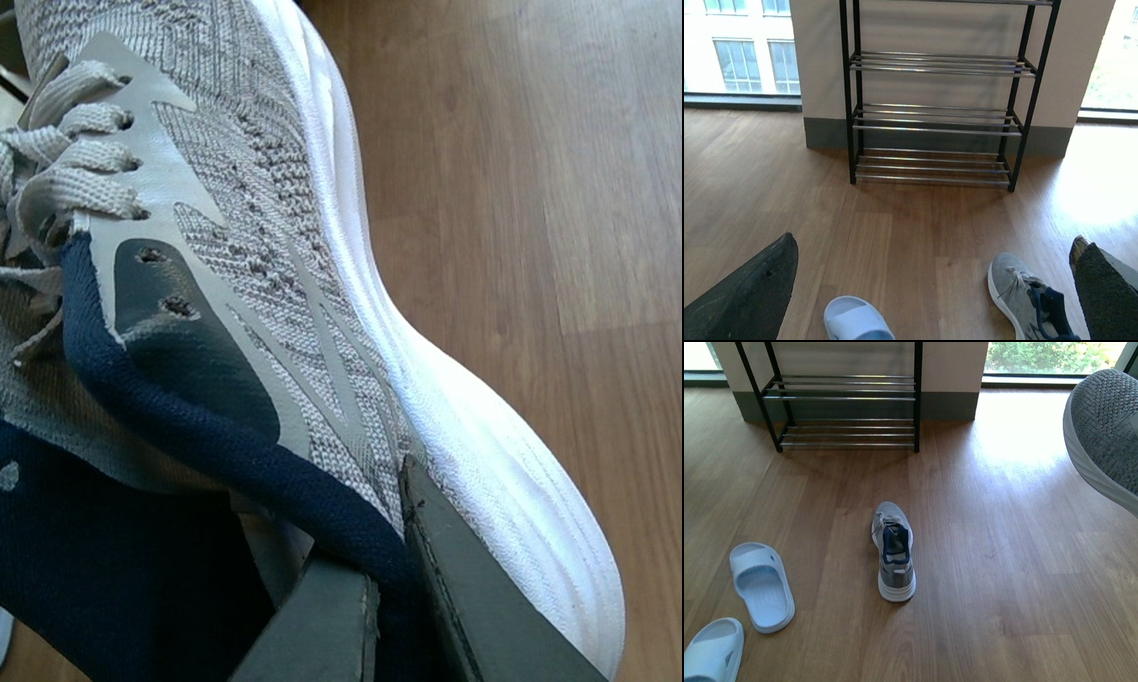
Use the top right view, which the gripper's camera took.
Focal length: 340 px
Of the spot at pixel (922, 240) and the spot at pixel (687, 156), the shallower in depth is the spot at pixel (922, 240).
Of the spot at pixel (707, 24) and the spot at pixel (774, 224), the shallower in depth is the spot at pixel (774, 224).
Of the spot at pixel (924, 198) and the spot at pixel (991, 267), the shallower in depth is the spot at pixel (991, 267).
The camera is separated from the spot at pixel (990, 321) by 64.3cm.
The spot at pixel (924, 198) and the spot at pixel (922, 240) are 17.2cm apart.
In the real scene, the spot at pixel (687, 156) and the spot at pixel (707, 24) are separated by 90.7cm, point to point.
